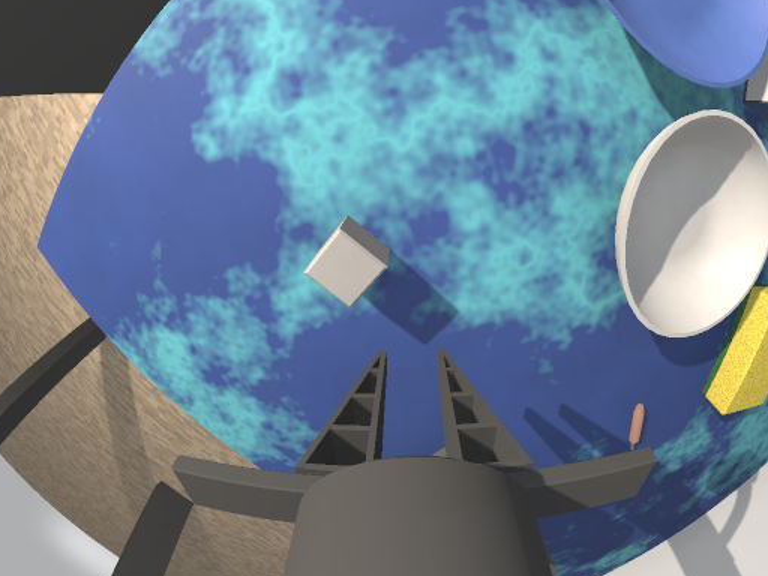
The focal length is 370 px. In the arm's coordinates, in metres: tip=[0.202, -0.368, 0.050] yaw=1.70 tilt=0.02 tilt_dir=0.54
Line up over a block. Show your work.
Block: pixel (348, 261)
Where the gripper would land: (409, 294)
Error right in the image ≈ -0.027 m
Error up in the image ≈ 0.031 m
Image right, in the arm's axes = (cos(yaw), sin(yaw)) = (cos(1.70), sin(1.70)) = (-0.129, 0.992)
Image up, in the arm's axes = (-sin(yaw), cos(yaw)) = (-0.992, -0.129)
Move = error right * image right + error up * image up = -0.027 * (-0.129, 0.992) + 0.031 * (-0.992, -0.129) = (-0.027, -0.031) m
Goal = tip + move = (0.202, -0.368) + (-0.027, -0.031) = (0.175, -0.399) m
Distance to move = sqrt((-0.027)^2 + (-0.031)^2) = 0.041 m
Lined up to begin with (within 0.02 m)? 0.041 >= 0.02, so no
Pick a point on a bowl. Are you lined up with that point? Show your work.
Bowl: pixel (695, 222)
Where the gripper would land: (409, 294)
Error right in the image ≈ 0.181 m
Error up in the image ≈ 0.045 m
Image right, in the arm's axes = (cos(yaw), sin(yaw)) = (cos(1.70), sin(1.70)) = (-0.129, 0.992)
Image up, in the arm's axes = (-sin(yaw), cos(yaw)) = (-0.992, -0.129)
Move = error right * image right + error up * image up = 0.181 * (-0.129, 0.992) + 0.045 * (-0.992, -0.129) = (-0.068, 0.174) m
Goal = tip + move = (0.202, -0.368) + (-0.068, 0.174) = (0.134, -0.194) m
Distance to move = sqrt((-0.068)^2 + 0.174^2) = 0.187 m
Lined up (within 0.02 m)? 0.187 >= 0.02, so no
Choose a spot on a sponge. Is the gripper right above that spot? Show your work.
Sponge: pixel (755, 347)
Where the gripper would land: (409, 294)
Error right in the image ≈ 0.263 m
Error up in the image ≈ -0.041 m
Image right, in the arm's axes = (cos(yaw), sin(yaw)) = (cos(1.70), sin(1.70)) = (-0.129, 0.992)
Image up, in the arm's axes = (-sin(yaw), cos(yaw)) = (-0.992, -0.129)
Move = error right * image right + error up * image up = 0.263 * (-0.129, 0.992) + (-0.041) * (-0.992, -0.129) = (0.007, 0.266) m
Goal = tip + move = (0.202, -0.368) + (0.007, 0.266) = (0.209, -0.102) m
Distance to move = sqrt(0.007^2 + 0.266^2) = 0.266 m
Lined up (within 0.02 m)? 0.266 >= 0.02, so no
